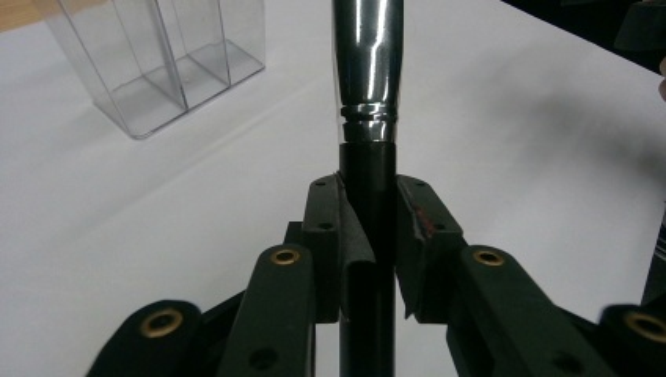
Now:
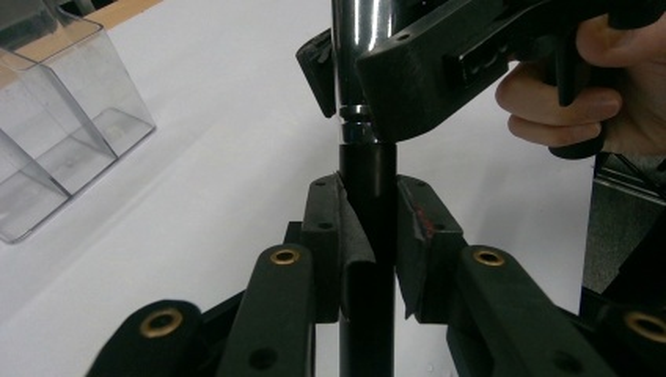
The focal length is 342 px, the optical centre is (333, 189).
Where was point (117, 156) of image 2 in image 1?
[230, 84]
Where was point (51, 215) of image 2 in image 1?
[169, 123]
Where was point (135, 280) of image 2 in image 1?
[243, 197]
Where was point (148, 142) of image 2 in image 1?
[256, 79]
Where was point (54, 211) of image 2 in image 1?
[173, 119]
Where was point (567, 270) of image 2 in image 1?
[630, 285]
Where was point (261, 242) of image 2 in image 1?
hidden
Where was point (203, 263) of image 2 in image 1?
[304, 197]
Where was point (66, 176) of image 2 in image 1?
[191, 90]
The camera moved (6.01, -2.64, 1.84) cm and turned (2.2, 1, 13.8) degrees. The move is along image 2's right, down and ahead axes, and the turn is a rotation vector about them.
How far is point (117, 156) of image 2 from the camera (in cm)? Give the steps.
In image 1: (230, 84)
Lens distortion: small
With the camera's turn undone = (230, 84) rotated by (-2.2, -1, -13.8) degrees = (204, 126)
Parallax in x = 204 − 117 = 87 px
Pixels from centre = 204 − 333 = -129 px
Depth = (focal length × move right − pixels from centre × move ahead) ÷ parallax = (342 × 6.01 − (-129) × 1.84) ÷ 87 = (2055.42 − (-237.36)) ÷ 87 = 2292.78 ÷ 87 = 26.4 cm
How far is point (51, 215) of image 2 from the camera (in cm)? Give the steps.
In image 1: (169, 123)
Lens distortion: small
With the camera's turn undone = (169, 123) rotated by (-2.2, -1, -13.8) degrees = (153, 178)
Parallax in x = 153 − 51 = 102 px
Pixels from centre = 153 − 333 = -180 px
Depth = (focal length × move right − pixels from centre × move ahead) ÷ parallax = (342 × 6.01 − (-180) × 1.84) ÷ 102 = (2055.42 − (-331.2)) ÷ 102 = 2386.62 ÷ 102 = 23.4 cm
